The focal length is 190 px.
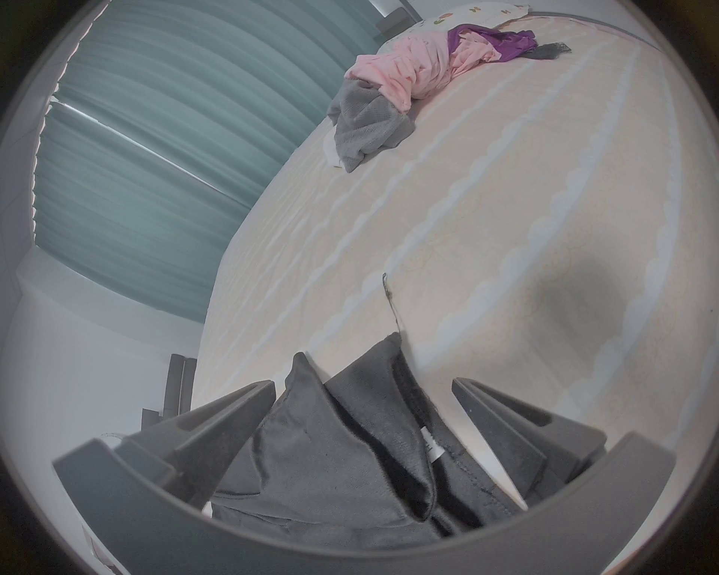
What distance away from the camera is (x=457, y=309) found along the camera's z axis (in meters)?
0.114

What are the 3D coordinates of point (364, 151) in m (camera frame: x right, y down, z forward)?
(0.008, -0.201, 0.252)

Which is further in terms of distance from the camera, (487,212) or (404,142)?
(404,142)

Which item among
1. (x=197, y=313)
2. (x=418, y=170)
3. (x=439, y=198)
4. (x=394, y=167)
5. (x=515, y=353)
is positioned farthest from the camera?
(x=197, y=313)

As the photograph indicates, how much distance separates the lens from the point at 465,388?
2.91 inches

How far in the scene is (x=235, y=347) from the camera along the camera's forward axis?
35.8cm

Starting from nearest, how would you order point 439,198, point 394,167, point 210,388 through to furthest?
point 439,198 < point 394,167 < point 210,388

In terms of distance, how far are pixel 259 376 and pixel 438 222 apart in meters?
0.295

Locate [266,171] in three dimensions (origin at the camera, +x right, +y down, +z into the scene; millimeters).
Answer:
(-650, -804, 1148)

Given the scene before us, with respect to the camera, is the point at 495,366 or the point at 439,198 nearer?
the point at 495,366

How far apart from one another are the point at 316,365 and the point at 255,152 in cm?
145.1

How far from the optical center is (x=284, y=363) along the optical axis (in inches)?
8.49

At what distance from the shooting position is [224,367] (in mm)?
374

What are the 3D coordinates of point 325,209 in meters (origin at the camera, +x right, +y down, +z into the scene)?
(-0.052, -0.122, 0.290)

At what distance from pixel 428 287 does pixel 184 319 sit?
2.754 m

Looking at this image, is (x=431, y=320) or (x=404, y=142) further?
(x=404, y=142)

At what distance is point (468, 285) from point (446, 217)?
0.201 ft

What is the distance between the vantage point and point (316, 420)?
145mm

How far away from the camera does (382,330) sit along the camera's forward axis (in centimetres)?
14.6

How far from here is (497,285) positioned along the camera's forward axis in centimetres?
10.2

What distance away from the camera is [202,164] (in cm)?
94.7

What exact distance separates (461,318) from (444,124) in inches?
9.38

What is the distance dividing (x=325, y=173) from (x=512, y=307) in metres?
0.397
